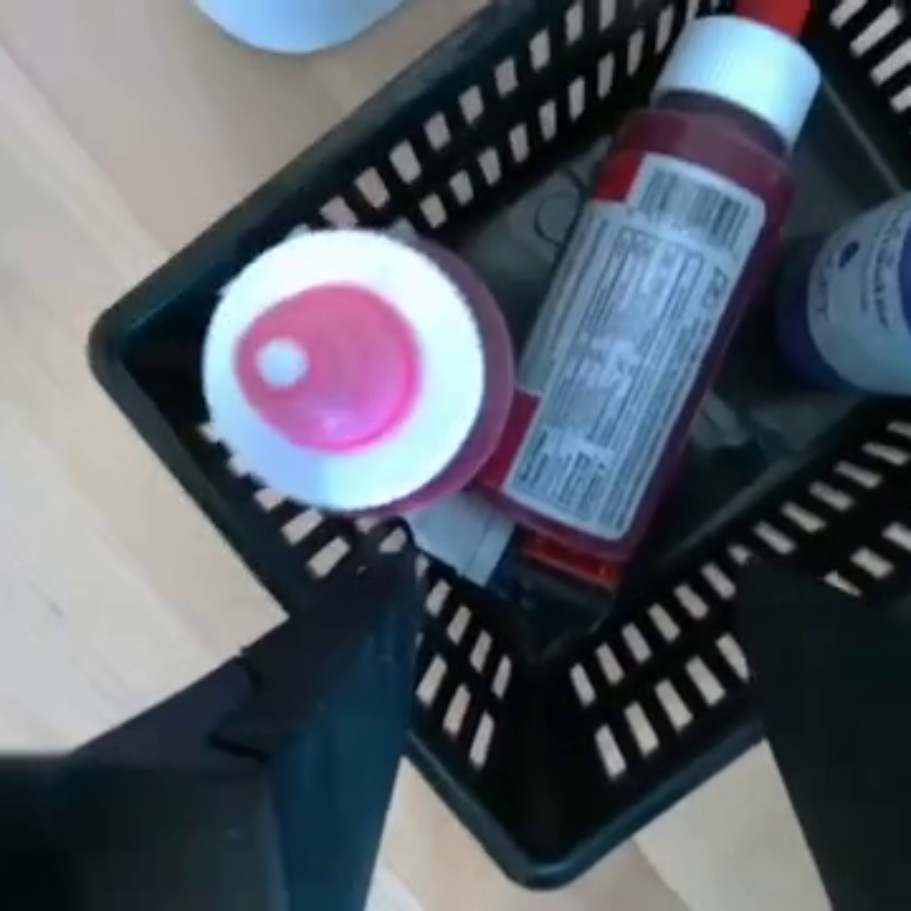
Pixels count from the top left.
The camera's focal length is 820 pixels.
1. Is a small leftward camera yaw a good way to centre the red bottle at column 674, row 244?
no
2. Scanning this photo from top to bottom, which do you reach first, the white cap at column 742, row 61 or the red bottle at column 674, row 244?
the white cap
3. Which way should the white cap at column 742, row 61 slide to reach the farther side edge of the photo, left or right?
left
